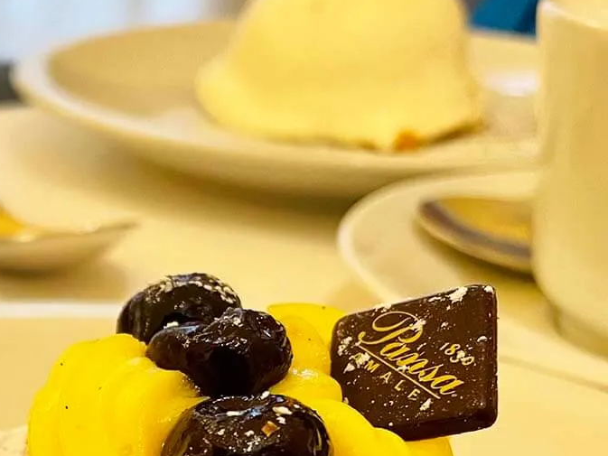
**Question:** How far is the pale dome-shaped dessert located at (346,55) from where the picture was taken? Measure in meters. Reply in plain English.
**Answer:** From the viewpoint of this photo, the pale dome-shaped dessert located at (346,55) is 0.578 m away.

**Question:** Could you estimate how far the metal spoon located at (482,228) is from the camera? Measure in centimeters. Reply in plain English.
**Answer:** The metal spoon located at (482,228) sits 50.5 cm from the camera.

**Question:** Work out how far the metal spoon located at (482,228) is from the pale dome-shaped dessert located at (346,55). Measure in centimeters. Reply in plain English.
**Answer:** The 3D distance between the metal spoon located at (482,228) and the pale dome-shaped dessert located at (346,55) comes to 10.4 cm.

